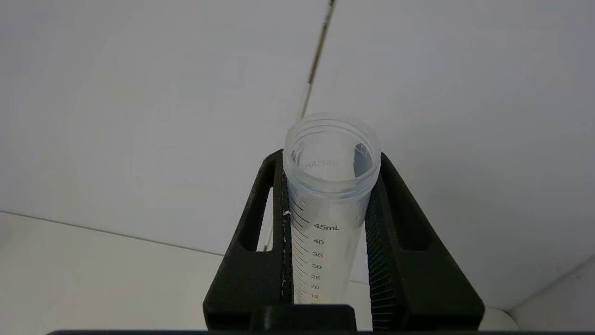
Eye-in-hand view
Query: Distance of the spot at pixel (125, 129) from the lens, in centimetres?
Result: Maybe 30 centimetres.
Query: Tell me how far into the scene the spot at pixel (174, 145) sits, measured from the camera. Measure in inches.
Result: Around 12 inches.
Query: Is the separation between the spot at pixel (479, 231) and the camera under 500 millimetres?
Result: yes
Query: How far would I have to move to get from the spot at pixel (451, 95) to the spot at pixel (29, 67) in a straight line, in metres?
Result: Straight line: 0.36 metres.
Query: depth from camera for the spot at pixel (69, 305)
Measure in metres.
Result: 0.35 metres.
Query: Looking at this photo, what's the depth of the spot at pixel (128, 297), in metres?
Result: Close to 0.37 metres.
